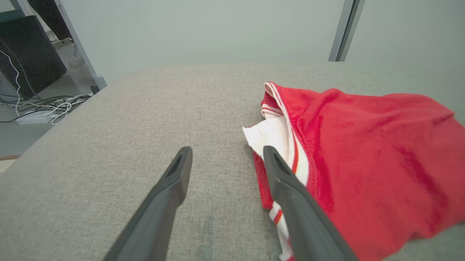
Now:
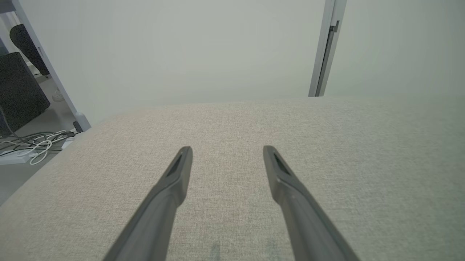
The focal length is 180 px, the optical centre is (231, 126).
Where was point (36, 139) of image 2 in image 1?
[56, 102]
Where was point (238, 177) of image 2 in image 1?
[260, 114]
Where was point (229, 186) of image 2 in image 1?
[251, 120]
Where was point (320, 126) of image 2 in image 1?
[341, 77]
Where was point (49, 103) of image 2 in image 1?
[66, 69]
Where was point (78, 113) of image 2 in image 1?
[97, 75]
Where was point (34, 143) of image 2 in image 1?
[54, 105]
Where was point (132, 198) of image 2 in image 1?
[161, 127]
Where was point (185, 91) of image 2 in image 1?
[201, 53]
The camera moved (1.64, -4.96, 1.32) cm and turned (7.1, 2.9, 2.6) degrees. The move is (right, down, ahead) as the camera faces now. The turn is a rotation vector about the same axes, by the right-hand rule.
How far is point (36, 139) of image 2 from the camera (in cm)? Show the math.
Same point in image 1: (56, 102)
Lens distortion: too large to triangulate
Depth ≈ 100.1 cm
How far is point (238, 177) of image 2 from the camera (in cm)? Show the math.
Same point in image 1: (260, 114)
Lens distortion: small
Without the rotation = (260, 114) rotated by (-7.1, -2.9, -2.6) degrees = (251, 135)
Parallax in y = 135 − 177 = -42 px
Pixels from centre = 135 − 126 = 9 px
Depth = (focal length × move down − pixels from centre × move ahead) / parallax = (180 × (-4.96) − 9 × 1.32) / (-42) = (-892.8 − 11.88) / (-42) = -904.68 / (-42) = 21.5 cm
